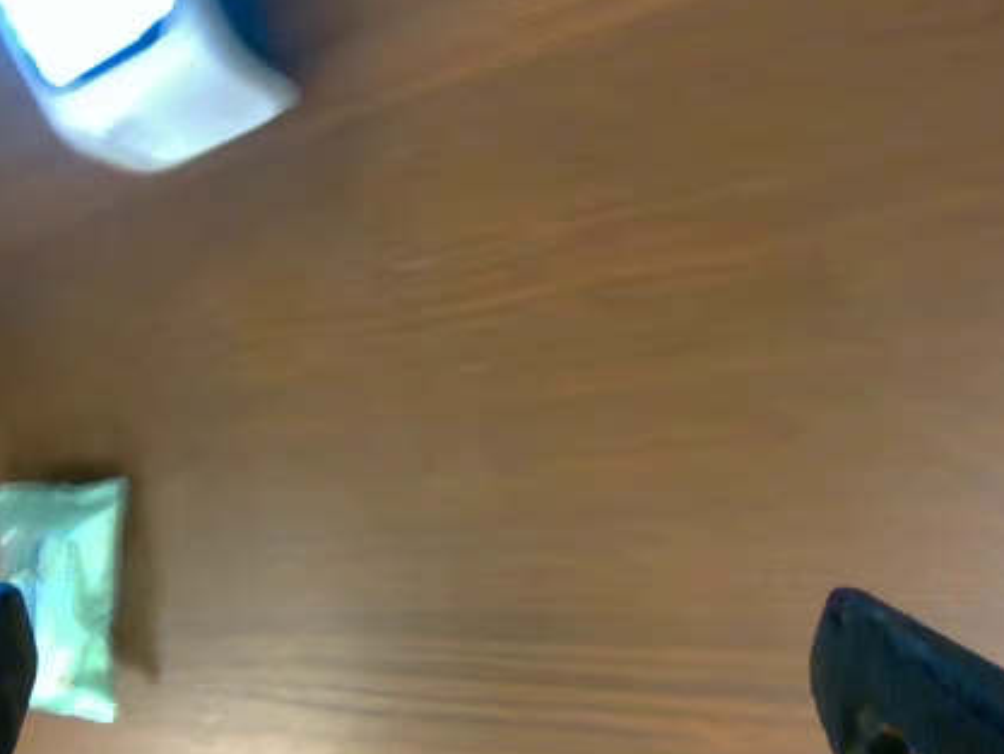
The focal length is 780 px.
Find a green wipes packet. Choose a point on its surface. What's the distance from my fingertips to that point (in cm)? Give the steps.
Where the fingertips would meet: at (412, 631), depth ≈ 9.5 cm
Green wipes packet: at (54, 550), depth ≈ 39.9 cm
Ahead = object depth - fingertip depth = 39.9 - 9.5 = 30.4 cm
Right of the fingertips ≈ -18.5 cm
Down from the fingertips ≈ 7.1 cm
Total distance = √(ahead² + right² + down²) = √(30.4² + (-18.5)² + 7.1²) = 36.3 cm
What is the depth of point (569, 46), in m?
0.306
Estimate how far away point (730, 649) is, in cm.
29.4
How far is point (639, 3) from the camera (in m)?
0.293
